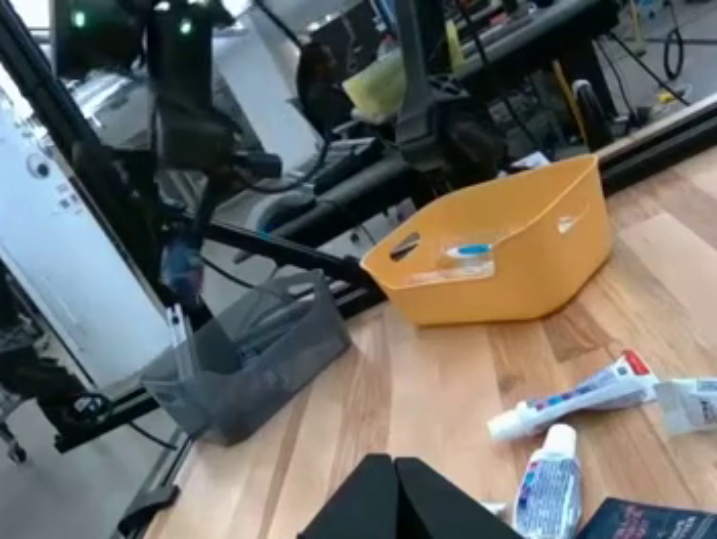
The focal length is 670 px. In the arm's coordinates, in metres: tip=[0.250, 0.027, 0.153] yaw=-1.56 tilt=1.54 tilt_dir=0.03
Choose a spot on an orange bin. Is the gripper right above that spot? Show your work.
Orange bin: pixel (496, 253)
Spot straight below the gripper: below the picture
Error right in the picture ≈ 0.073 m
Error up in the picture ≈ 0.399 m
Picture right, in the arm's axes = (cos(yaw), sin(yaw)) = (cos(-1.56), sin(-1.56)) = (0.011, -1.000)
Picture up, in the arm's axes = (-sin(yaw), cos(yaw)) = (1.000, 0.011)
Move = error right · picture right + error up · picture up = 0.073 · (0.011, -1.000) + 0.399 · (1.000, 0.011) = (0.400, -0.069) m
Goal = tip + move = (0.250, 0.027) + (0.400, -0.069) = (0.650, -0.042) m
Length of the move = √(0.400² + (-0.069)²) = 0.406 m
Lined up (within 0.02 m)? 0.406 ≥ 0.02, so no
